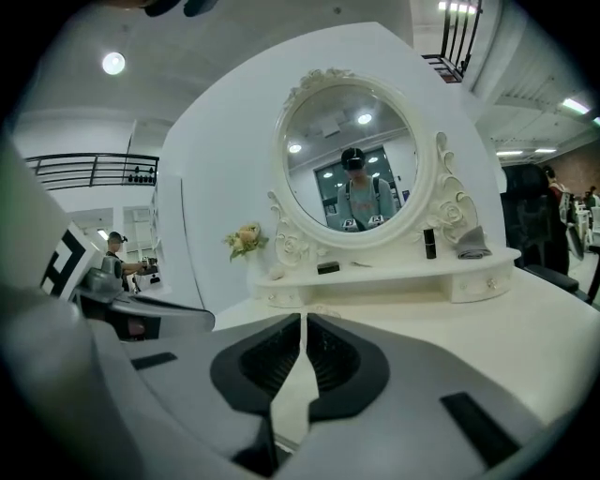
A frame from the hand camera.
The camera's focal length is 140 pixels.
how far away is the point at (315,289) from the camera in this shot
(in inches) Digits only.
=> 17.8
depth of the point at (203,153)
(in inches) Digits only.
=> 34.5
Identify the one closer to the camera: the point at (322,226) or the point at (252,260).
=> point at (322,226)
Nearer to camera: the point at (406,218), or the point at (193,214)?
=> point at (406,218)
camera to the point at (229,123) distance pls
(in inches) Digits only.
=> 26.8
Measure how far the point at (229,123) and the point at (322,226) are from each other. (in inches) Digits only.
=> 35.5
dist the point at (203,153) to the point at (193,214)? (in inches) Digits only.
=> 20.2
